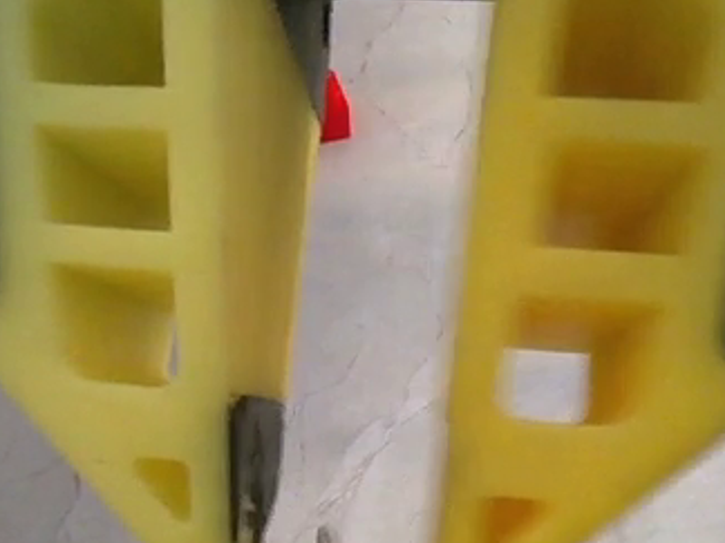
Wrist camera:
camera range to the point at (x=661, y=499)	296 millimeters
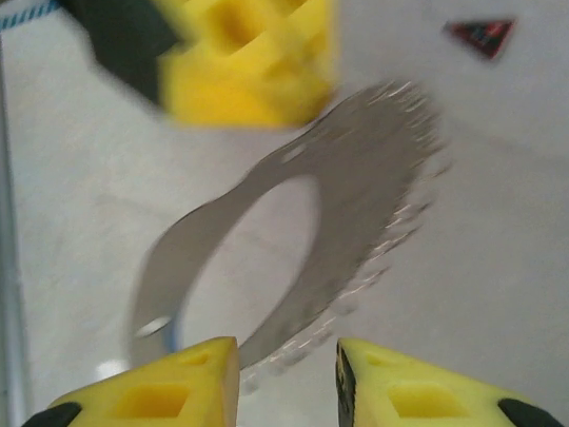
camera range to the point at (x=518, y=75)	362 millimeters
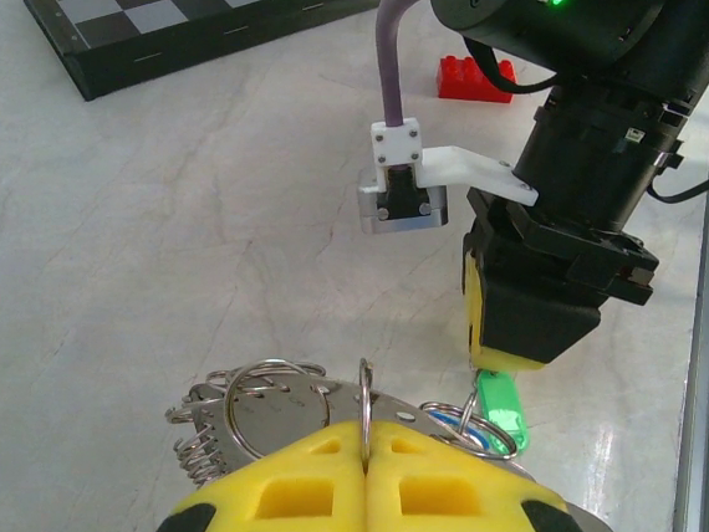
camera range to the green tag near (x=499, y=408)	261 millimeters
